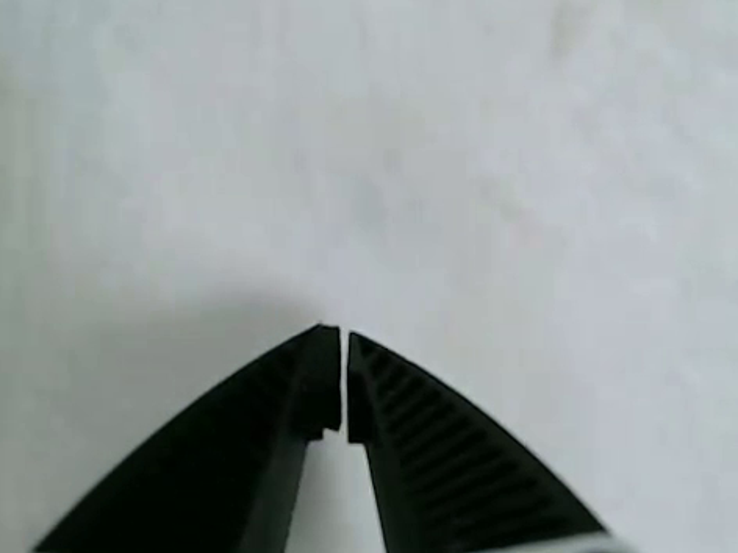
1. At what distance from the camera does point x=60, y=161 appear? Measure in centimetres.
Estimated at 14.7 cm.
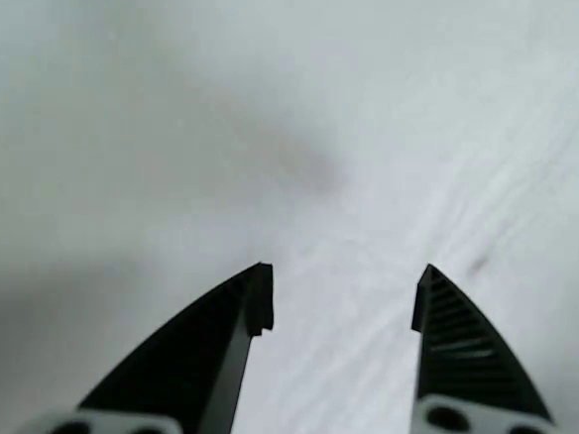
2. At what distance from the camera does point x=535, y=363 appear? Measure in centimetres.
Estimated at 16.8 cm.
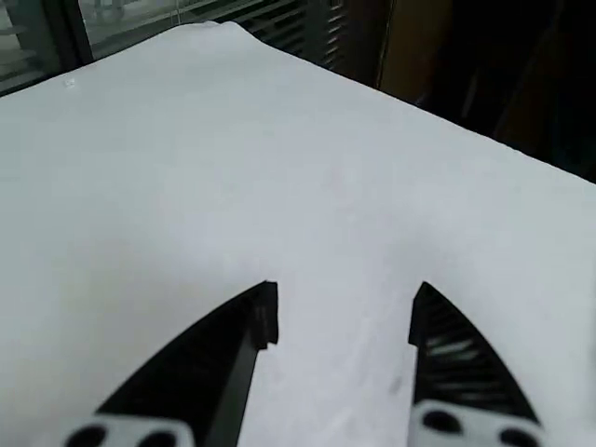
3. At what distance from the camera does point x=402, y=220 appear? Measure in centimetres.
Estimated at 31.8 cm.
